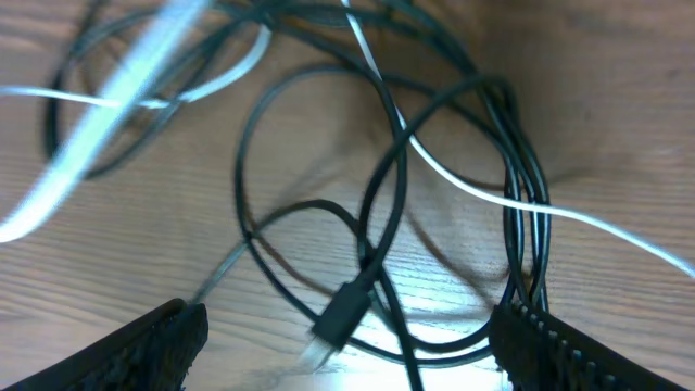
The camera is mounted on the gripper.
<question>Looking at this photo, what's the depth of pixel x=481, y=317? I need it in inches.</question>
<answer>7.4</answer>
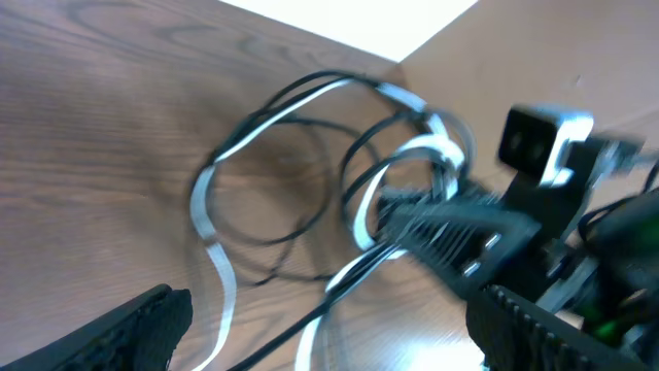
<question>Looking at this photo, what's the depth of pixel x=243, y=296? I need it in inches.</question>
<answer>16.7</answer>
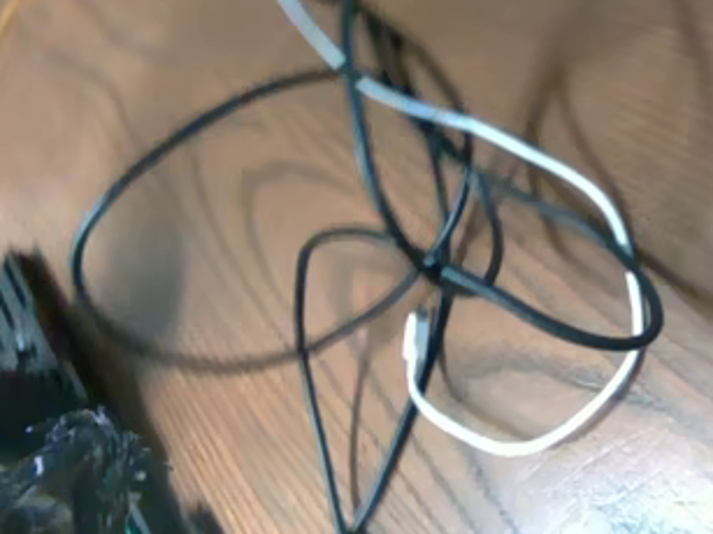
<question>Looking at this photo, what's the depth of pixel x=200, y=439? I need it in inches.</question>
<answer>17.3</answer>
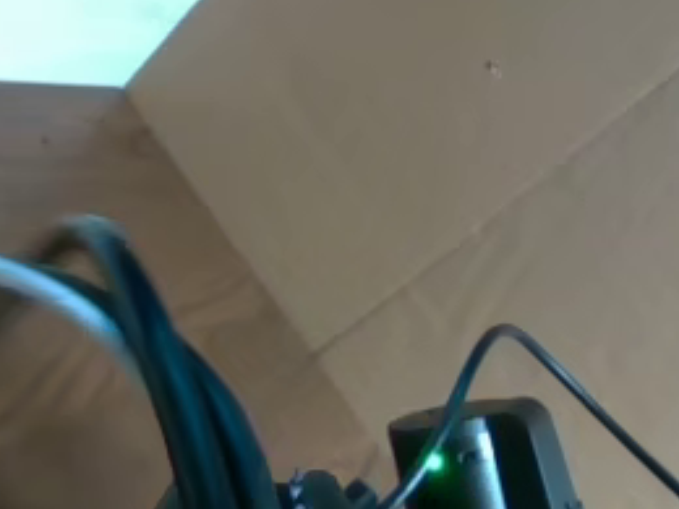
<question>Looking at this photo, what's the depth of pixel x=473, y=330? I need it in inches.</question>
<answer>36.5</answer>
